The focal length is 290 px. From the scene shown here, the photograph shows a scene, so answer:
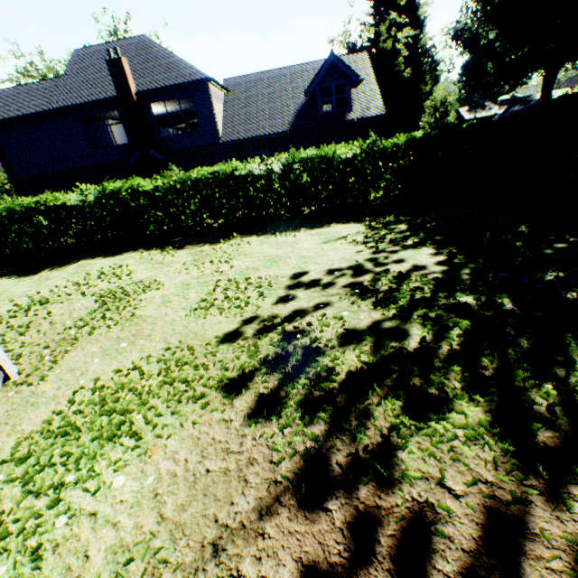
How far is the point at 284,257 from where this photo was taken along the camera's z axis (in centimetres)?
746

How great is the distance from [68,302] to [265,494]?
23.5ft

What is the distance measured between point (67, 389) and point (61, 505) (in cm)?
202

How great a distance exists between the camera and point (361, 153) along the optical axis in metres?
10.4

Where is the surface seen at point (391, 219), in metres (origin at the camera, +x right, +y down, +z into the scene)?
(3.24, -2.19, 9.15)

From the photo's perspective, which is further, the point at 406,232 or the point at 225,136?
the point at 225,136

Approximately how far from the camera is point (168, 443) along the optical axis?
3.07 meters

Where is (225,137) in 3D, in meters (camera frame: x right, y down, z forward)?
(-4.19, -9.95, 19.00)

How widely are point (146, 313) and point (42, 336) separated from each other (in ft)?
6.71

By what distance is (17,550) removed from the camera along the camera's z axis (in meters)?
2.34

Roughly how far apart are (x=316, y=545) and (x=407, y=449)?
1.08 meters

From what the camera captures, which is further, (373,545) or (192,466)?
(192,466)

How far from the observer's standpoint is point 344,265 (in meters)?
6.36

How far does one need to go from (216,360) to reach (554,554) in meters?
3.72

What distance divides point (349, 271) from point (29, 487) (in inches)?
216

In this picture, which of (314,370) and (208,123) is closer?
(314,370)

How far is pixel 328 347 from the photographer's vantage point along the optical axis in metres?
3.93

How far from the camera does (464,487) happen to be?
2.24 metres

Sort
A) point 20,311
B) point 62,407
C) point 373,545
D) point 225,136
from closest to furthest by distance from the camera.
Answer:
point 373,545, point 62,407, point 20,311, point 225,136

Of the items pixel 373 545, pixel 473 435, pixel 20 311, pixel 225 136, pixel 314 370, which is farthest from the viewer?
pixel 225 136

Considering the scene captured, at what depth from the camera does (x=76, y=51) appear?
2136cm

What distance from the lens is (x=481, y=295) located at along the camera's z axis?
14.6ft

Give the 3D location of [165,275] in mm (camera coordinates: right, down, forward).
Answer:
(-3489, -371, 8180)
